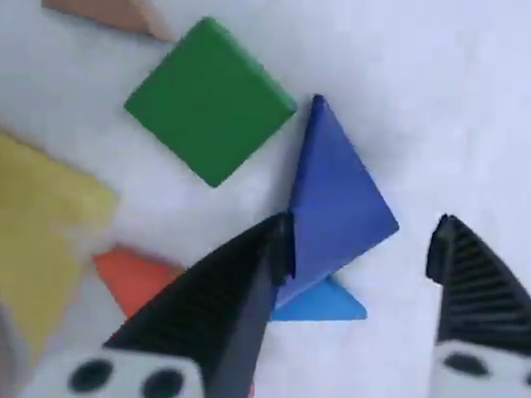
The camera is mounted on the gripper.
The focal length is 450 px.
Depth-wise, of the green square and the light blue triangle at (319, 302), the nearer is the green square.
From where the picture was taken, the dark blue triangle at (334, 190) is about 13 centimetres away.
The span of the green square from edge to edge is 4 centimetres.
